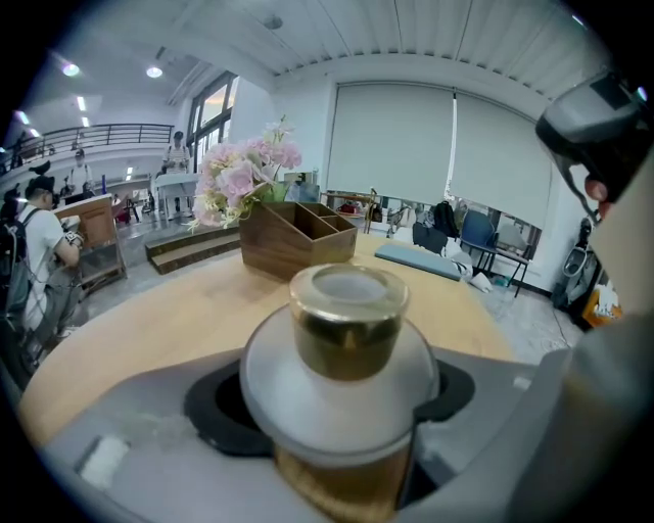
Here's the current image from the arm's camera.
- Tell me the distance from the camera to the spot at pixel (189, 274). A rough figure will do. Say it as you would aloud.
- Twenty-one centimetres.
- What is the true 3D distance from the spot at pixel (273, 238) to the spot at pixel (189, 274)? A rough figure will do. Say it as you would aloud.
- Sixteen centimetres.
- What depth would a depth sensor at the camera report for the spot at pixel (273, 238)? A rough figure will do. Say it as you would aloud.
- Twenty-one centimetres.
